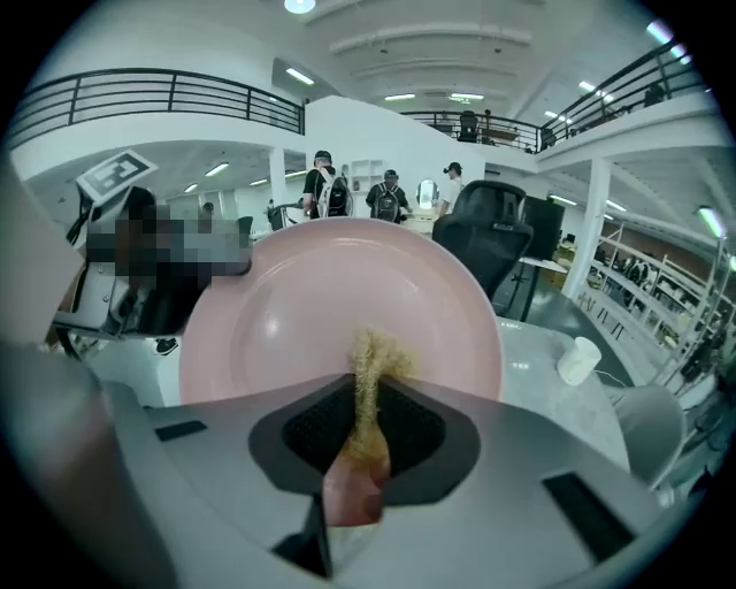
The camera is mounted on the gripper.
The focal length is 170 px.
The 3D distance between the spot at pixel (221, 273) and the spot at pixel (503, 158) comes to eighteen feet.
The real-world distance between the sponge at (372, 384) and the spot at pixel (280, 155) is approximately fourteen feet.
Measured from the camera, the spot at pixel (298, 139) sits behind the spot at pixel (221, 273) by nine feet.
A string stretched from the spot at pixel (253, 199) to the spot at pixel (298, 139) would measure eight feet.
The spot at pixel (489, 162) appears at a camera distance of ten feet.
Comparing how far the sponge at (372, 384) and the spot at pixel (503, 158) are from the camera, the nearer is the sponge at (372, 384).
